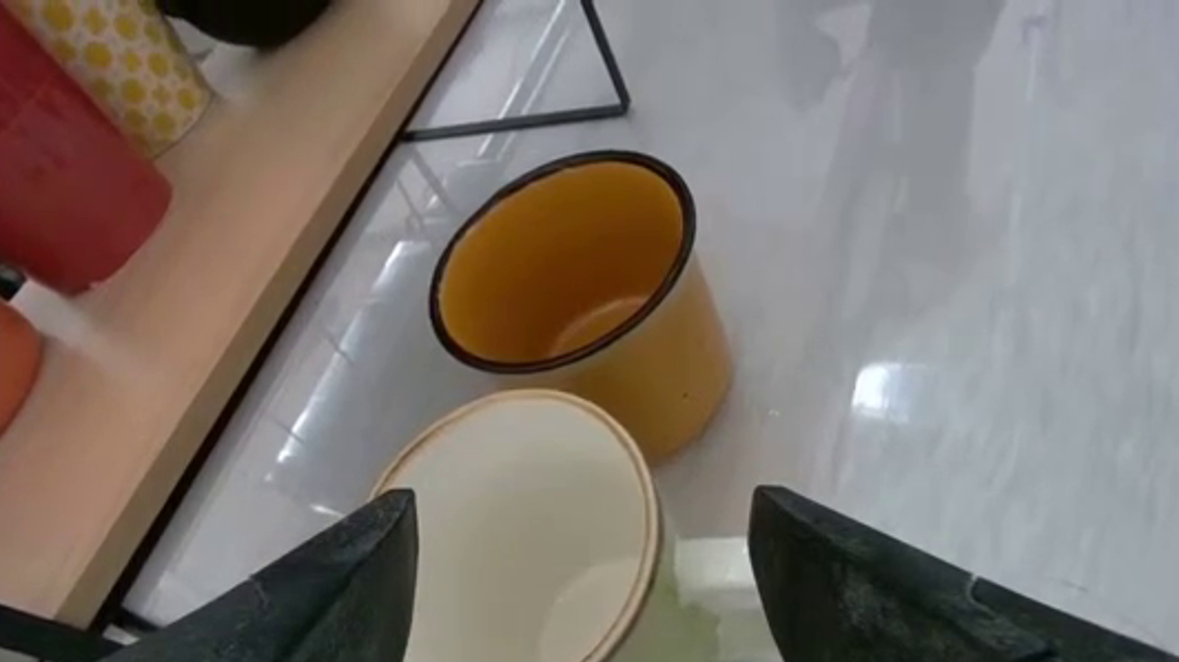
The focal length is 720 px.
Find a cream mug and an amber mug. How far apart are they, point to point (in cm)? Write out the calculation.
Cream mug: pixel (541, 556), depth ≈ 19.4 cm
Amber mug: pixel (575, 291), depth ≈ 35.4 cm
Difference in the image plane ≈ 9.9 cm
Depth difference = 35.4 − 19.4 = 16.0 cm
Distance = √(difference in the image plane² + depth difference²) = √(9.9² + 16.0²) = 18.8 cm
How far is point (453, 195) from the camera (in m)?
0.52
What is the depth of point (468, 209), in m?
0.50
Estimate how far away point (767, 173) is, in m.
0.39
